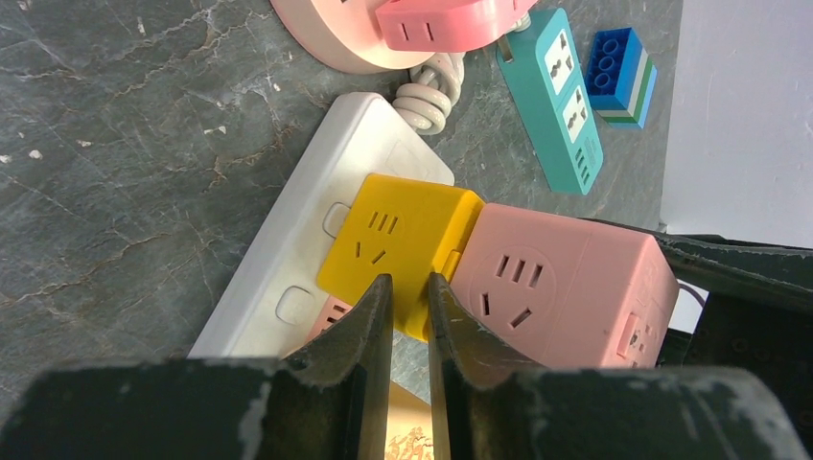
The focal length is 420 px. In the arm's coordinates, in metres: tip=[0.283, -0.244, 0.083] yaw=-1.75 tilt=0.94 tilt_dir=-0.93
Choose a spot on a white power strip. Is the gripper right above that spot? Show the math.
White power strip: at (307, 240)
Where the gripper would land: (345, 258)
Offset right in the picture ≈ -0.009 m
Offset up in the picture ≈ 0.007 m
Picture right, in the arm's axes = (cos(yaw), sin(yaw)) = (cos(-1.75), sin(-1.75)) = (-0.178, -0.984)
Picture up, in the arm's axes = (-sin(yaw), cos(yaw)) = (0.984, -0.178)
Move = offset right × picture right + offset up × picture up = -0.009 × (-0.178, -0.984) + 0.007 × (0.984, -0.178) = (0.008, 0.008) m
Target = tip + move = (0.283, -0.244) + (0.008, 0.008) = (0.291, -0.236) m
Distance to move = √(0.008² + 0.008²) = 0.011 m
Lined up (within 0.02 m)? 0.011 < 0.02, so yes
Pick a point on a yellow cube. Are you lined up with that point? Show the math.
Yellow cube: at (403, 235)
Where the gripper would land: (345, 258)
Offset right in the picture ≈ 0.013 m
Offset up in the picture ≈ 0.013 m
Picture right, in the arm's axes = (cos(yaw), sin(yaw)) = (cos(-1.75), sin(-1.75)) = (-0.178, -0.984)
Picture up, in the arm's axes = (-sin(yaw), cos(yaw)) = (0.984, -0.178)
Move = offset right × picture right + offset up × picture up = 0.013 × (-0.178, -0.984) + 0.013 × (0.984, -0.178) = (0.010, -0.015) m
Target = tip + move = (0.283, -0.244) + (0.010, -0.015) = (0.293, -0.259) m
Distance to move = √(0.010² + (-0.015)²) = 0.018 m
Lined up (within 0.02 m)? 0.018 < 0.02, so yes
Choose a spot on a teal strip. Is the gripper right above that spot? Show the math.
Teal strip: at (566, 96)
Where the gripper would land: (345, 258)
Offset right in the picture ≈ 0.215 m
Offset up in the picture ≈ 0.077 m
Picture right, in the arm's axes = (cos(yaw), sin(yaw)) = (cos(-1.75), sin(-1.75)) = (-0.178, -0.984)
Picture up, in the arm's axes = (-sin(yaw), cos(yaw)) = (0.984, -0.178)
Move = offset right × picture right + offset up × picture up = 0.215 × (-0.178, -0.984) + 0.077 × (0.984, -0.178) = (0.037, -0.225) m
Target = tip + move = (0.283, -0.244) + (0.037, -0.225) = (0.320, -0.469) m
Distance to move = √(0.037² + (-0.225)²) = 0.228 m
Lined up (within 0.02 m)? 0.228 ≥ 0.02, so no
